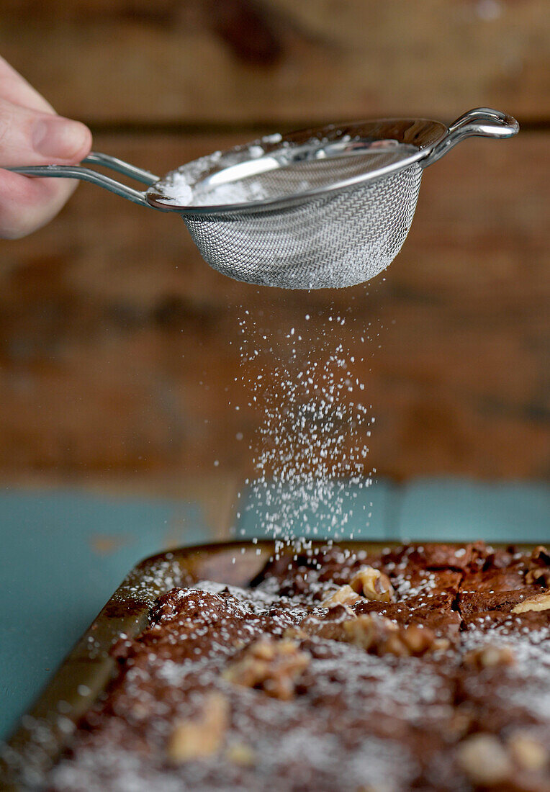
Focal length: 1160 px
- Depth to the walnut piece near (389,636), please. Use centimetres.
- Somewhere near 26.0 centimetres.
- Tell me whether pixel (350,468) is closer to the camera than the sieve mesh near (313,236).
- No.
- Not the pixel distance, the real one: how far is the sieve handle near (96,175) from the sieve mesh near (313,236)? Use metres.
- My estimate is 0.061 metres.
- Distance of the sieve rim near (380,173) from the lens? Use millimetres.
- About 293 millimetres from the camera.
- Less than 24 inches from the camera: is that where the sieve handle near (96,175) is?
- Yes.
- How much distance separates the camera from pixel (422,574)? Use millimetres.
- 317 millimetres, roughly.
